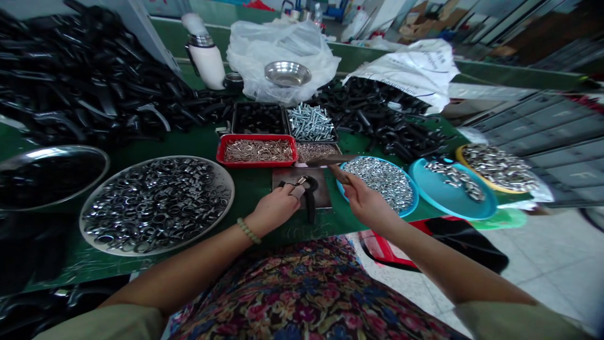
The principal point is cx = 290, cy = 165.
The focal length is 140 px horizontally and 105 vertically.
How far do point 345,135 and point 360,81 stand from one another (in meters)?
0.431

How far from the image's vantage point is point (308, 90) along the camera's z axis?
0.572 meters

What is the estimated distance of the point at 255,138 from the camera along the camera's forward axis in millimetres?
419

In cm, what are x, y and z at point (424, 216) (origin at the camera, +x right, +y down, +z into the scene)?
(41.2, 20.8, 44.6)

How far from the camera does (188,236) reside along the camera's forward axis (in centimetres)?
28.3

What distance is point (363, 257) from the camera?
3.406 feet

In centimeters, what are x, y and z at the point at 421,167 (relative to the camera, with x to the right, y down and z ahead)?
(46.9, 1.0, 52.0)

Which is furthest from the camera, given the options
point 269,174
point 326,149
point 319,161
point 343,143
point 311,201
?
point 343,143

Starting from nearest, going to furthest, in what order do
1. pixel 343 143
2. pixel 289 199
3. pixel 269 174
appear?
pixel 289 199 → pixel 269 174 → pixel 343 143

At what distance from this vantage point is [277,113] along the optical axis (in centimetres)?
51.0

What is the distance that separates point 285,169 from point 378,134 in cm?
40.9

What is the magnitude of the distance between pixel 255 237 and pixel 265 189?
0.155 metres

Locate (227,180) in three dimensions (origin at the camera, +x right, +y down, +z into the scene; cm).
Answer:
(-16.6, 5.1, 37.3)

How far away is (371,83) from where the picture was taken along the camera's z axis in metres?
0.723

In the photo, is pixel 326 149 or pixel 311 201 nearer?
pixel 311 201

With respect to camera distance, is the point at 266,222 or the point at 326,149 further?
the point at 326,149

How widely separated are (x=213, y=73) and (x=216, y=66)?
3.2 cm

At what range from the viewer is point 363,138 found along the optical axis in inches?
22.48

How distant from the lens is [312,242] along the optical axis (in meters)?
0.368

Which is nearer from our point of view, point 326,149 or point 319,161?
point 319,161

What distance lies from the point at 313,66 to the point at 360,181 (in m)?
0.657

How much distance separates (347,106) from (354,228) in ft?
1.956

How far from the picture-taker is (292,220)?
354 millimetres
